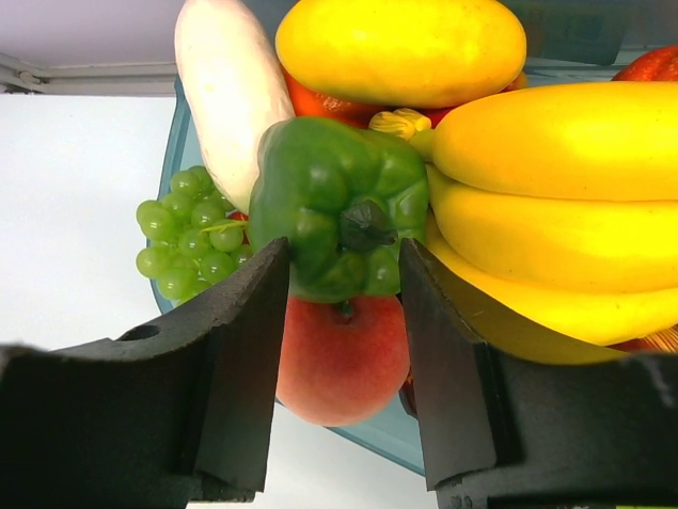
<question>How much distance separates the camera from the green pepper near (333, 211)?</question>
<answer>15.5 centimetres.</answer>
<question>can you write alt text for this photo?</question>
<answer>a black gripper reaches over a blue-green container full of colorful fruits and vegetables.</answer>
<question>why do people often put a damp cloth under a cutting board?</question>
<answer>it keeps the board from sliding around while you chop.</answer>
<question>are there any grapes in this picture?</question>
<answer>yes, a green bunch</answer>
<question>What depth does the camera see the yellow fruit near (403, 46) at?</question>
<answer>18.7 centimetres.</answer>
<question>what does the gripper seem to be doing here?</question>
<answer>it looks like it's lining up to grab or let go of the green bell pepper.</answer>
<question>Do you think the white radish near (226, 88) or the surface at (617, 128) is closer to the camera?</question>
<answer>The surface at (617, 128).</answer>
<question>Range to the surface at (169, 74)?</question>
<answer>34.2 centimetres.</answer>
